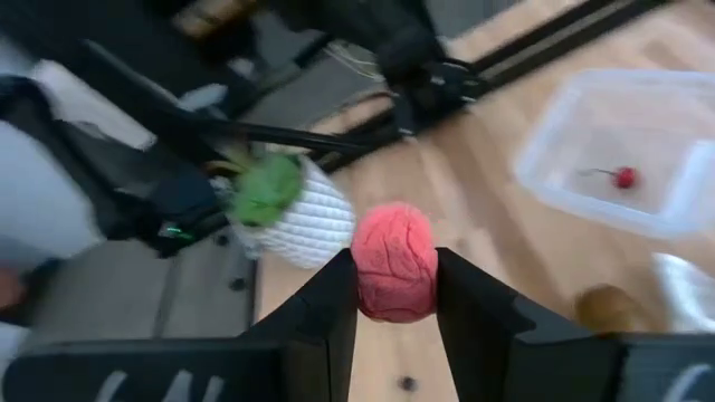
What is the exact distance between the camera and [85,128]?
1495mm

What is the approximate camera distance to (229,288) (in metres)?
1.98

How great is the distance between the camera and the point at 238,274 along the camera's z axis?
2008mm

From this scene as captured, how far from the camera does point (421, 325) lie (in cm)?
41.6

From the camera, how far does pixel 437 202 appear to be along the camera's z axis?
0.50m

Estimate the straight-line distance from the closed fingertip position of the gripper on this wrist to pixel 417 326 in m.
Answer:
0.34

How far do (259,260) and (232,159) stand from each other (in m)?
0.20

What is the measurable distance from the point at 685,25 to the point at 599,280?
364mm

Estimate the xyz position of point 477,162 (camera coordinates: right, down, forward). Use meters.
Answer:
(0.157, -0.054, 0.503)

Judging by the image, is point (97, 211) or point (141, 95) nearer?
point (141, 95)

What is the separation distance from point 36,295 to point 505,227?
435.8cm

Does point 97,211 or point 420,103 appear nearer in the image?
point 420,103

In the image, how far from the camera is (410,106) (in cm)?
59.2

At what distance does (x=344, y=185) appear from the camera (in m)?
0.62

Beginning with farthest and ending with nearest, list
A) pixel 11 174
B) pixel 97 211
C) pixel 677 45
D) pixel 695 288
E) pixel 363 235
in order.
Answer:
1. pixel 11 174
2. pixel 97 211
3. pixel 677 45
4. pixel 695 288
5. pixel 363 235

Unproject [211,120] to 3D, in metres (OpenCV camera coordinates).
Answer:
(-0.229, -0.121, 0.538)

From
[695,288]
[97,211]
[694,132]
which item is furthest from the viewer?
[97,211]

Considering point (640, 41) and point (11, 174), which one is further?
point (11, 174)

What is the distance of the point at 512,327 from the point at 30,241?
4.29 m

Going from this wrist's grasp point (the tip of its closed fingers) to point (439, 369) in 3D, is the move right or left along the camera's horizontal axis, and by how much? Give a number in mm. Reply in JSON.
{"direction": "right", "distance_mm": 68}

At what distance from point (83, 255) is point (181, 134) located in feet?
11.78

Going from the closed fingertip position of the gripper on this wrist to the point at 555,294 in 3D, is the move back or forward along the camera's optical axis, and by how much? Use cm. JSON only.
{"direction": "forward", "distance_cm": 25.4}

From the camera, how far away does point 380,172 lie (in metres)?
0.59

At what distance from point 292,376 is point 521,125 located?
1.726 feet

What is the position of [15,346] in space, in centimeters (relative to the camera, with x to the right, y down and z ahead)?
(-285.0, 118.7, 292.4)

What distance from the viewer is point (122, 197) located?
0.66 metres

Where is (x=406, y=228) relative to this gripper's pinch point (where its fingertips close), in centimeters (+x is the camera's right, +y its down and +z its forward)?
(0.1, -1.1, -1.1)
